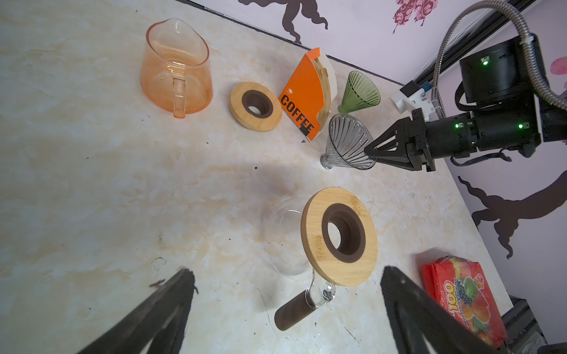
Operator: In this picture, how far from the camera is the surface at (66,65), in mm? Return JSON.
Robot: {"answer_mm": 274}
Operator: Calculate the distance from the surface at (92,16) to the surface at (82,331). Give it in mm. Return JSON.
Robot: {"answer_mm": 412}
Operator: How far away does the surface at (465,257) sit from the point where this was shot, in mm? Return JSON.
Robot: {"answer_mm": 514}
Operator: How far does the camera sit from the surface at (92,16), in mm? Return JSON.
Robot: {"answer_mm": 318}
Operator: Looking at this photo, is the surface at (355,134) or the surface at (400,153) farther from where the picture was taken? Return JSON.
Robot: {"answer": "surface at (355,134)"}
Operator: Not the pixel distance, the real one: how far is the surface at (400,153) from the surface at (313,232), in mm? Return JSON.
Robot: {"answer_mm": 204}
